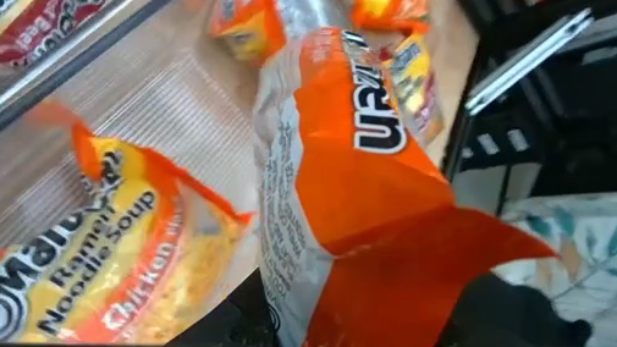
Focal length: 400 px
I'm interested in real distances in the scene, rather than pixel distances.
(1) What's the distance between the point at (116,304) and the point at (224,216)?
Solution: 7.7 cm
(2) I'd like the distance from the camera to the point at (514,196).
Solution: 241.5 cm
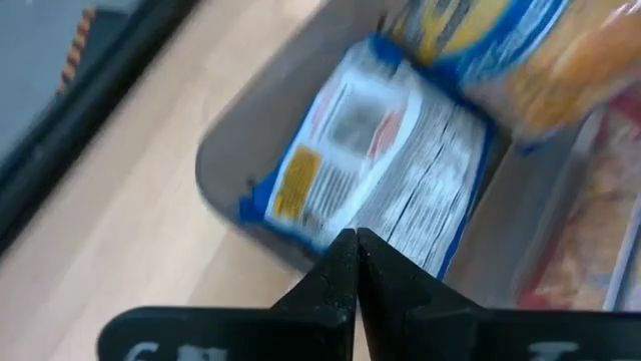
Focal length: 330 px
(3) What's the distance between the point at (577,309) and the point at (160,280)?
Solution: 22.9 cm
(4) I'd like the distance from the camera to the point at (355,163).
Solution: 16.0 cm
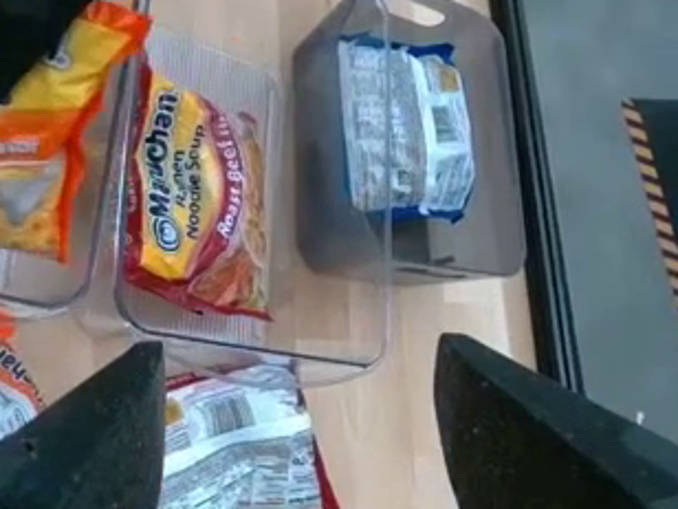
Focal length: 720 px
(5) What's the distance between the point at (533,42) and the point at (291,146)?
Solution: 197.9 cm
(6) I'd like the distance from the camera to the point at (551,1).
Solution: 240.8 cm
